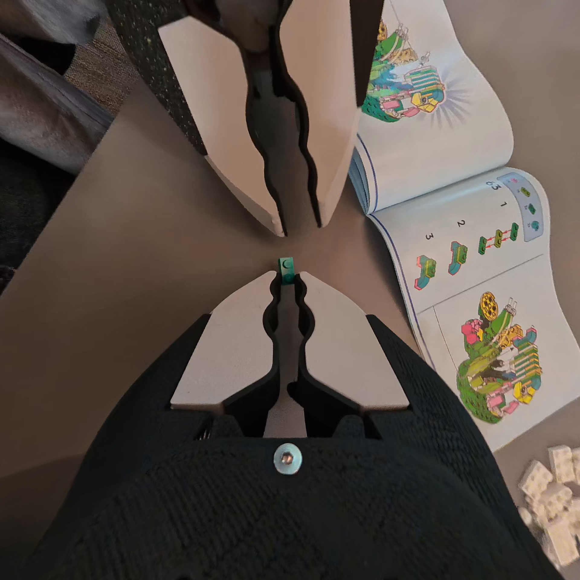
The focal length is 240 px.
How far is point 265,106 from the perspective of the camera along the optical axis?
0.166 m

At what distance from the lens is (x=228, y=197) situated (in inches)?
6.25

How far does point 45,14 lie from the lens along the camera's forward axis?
0.150 meters

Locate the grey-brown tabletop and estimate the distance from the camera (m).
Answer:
[157, 251], 0.150 m

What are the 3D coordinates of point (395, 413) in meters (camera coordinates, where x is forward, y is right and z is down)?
(0.063, 0.027, 0.032)

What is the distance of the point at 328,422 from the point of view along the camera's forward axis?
0.240 feet

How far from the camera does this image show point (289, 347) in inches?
6.28

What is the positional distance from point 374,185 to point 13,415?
24.8 centimetres

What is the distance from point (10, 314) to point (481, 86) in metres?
0.342

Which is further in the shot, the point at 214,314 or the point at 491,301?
the point at 491,301

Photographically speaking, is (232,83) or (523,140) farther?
(523,140)

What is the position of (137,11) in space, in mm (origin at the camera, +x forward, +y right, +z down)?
(82, -52, -94)

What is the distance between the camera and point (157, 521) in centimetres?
4.2

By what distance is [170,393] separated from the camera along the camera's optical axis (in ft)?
0.219

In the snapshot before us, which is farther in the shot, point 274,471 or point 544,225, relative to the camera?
point 544,225

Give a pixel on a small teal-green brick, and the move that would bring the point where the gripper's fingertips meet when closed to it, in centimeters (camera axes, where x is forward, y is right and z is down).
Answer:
(286,265), offset (-0.4, -0.1, -0.6)

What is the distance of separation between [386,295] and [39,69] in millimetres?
284

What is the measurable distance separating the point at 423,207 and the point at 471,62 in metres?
0.124

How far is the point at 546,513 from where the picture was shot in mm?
177
